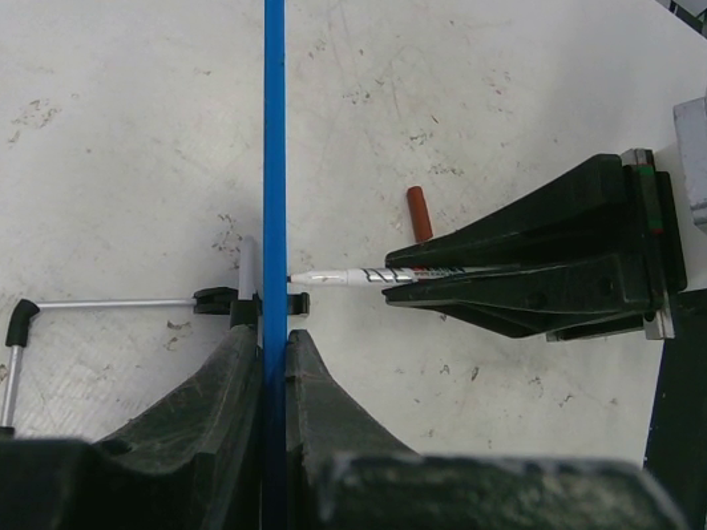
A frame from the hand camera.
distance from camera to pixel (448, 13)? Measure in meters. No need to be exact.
0.52 m

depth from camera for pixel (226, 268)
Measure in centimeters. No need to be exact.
36 cm

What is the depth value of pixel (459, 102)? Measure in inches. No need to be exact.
19 in

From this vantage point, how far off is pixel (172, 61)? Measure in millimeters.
388 mm

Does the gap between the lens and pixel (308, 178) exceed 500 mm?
no

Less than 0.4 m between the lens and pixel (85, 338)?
yes

